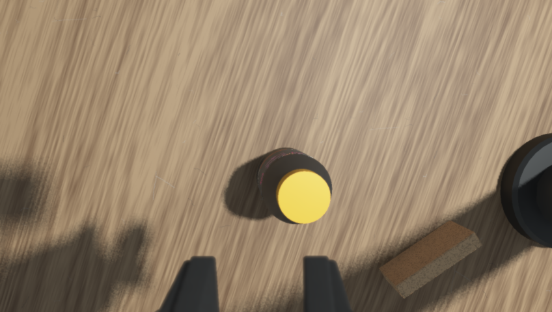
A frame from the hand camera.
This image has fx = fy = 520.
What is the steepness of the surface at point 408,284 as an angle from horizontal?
Approx. 1 degree
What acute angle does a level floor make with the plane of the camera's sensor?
Approx. 7 degrees
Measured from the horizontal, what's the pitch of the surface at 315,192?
Approx. 0 degrees
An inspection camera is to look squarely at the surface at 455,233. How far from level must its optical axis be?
Approx. 0 degrees
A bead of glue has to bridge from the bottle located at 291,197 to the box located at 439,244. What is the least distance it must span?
Approx. 8.1 cm
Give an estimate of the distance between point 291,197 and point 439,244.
Approx. 14.7 cm
